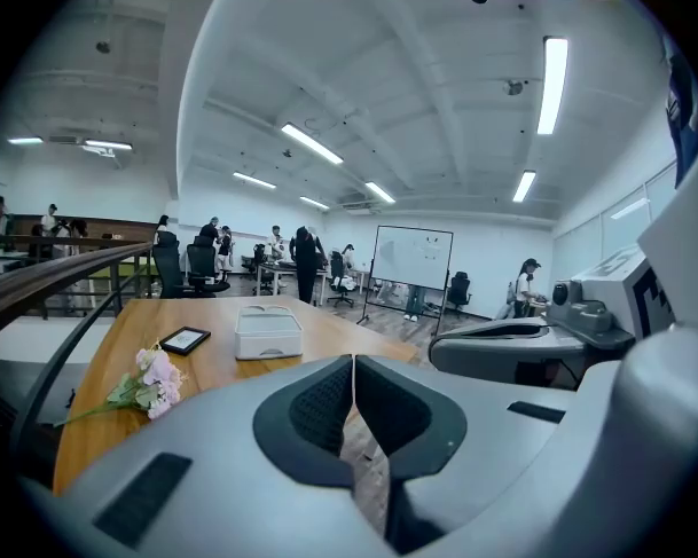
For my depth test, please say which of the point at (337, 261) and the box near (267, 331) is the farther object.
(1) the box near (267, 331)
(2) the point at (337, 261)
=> 2
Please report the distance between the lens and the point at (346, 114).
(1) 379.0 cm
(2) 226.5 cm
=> 2
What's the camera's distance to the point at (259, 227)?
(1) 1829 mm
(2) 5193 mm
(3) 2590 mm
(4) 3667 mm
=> 2
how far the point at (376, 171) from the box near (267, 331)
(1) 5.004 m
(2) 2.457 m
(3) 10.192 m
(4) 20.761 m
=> 1
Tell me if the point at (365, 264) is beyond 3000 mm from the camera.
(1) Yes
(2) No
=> 1
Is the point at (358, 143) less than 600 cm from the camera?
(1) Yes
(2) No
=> 1
